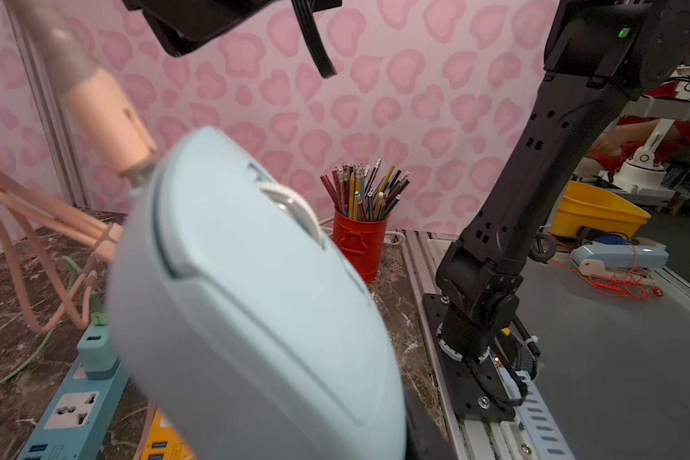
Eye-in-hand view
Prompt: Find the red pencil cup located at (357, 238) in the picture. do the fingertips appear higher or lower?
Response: The fingertips are lower in the picture.

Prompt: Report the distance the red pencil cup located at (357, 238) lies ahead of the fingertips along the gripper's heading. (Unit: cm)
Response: The red pencil cup located at (357, 238): 39.1 centimeters.

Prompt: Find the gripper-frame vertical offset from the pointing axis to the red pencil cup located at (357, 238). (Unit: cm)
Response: It's 16.5 centimeters down in the gripper's frame.

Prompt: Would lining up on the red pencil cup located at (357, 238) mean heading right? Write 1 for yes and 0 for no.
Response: 1

